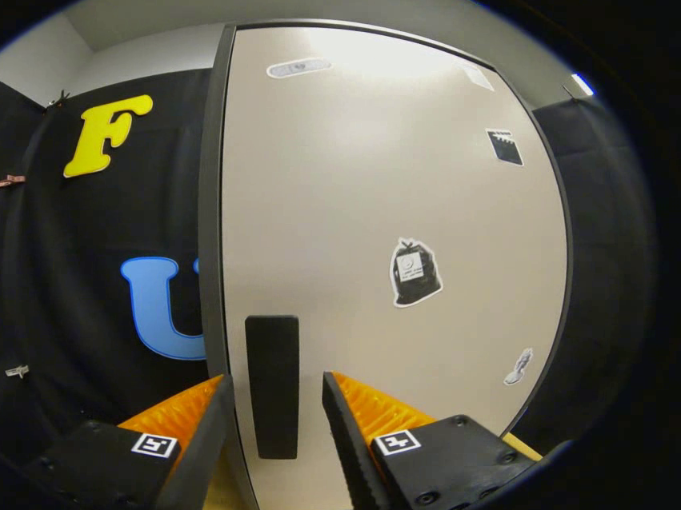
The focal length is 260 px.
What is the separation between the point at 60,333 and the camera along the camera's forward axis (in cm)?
37.2

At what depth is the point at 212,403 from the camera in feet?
0.304

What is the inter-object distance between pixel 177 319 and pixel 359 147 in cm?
60.2

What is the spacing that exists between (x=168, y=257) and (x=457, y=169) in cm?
64.8

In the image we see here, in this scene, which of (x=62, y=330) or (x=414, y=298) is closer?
(x=414, y=298)

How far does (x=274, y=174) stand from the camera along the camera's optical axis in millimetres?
171

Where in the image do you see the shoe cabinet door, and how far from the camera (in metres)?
[384, 247], 0.187 metres

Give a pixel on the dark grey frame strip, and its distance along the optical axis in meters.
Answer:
(210, 207), 0.156 meters

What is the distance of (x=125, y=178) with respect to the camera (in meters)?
0.525

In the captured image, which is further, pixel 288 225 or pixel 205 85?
pixel 205 85

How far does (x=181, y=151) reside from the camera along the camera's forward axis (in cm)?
58.8

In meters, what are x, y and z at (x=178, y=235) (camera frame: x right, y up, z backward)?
(-0.408, 0.062, -0.574)

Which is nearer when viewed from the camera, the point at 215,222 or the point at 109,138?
the point at 215,222

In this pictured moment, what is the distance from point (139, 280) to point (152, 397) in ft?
1.265

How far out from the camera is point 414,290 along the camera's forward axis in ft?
0.630

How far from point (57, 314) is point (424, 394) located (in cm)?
85.6

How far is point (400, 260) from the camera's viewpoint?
0.190 m

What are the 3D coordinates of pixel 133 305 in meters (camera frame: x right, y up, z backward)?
(-0.509, -0.146, -0.494)

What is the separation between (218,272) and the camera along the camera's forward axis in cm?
15.4
